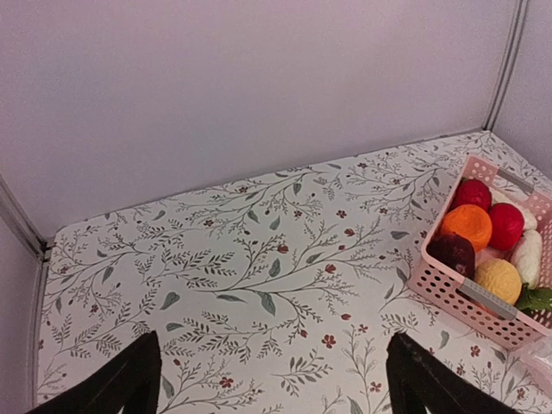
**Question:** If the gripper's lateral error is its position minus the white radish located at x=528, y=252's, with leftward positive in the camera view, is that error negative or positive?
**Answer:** Positive

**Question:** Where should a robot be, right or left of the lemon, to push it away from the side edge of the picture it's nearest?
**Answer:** Right

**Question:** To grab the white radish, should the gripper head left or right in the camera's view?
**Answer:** Right

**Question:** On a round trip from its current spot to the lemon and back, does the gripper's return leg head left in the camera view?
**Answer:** Yes

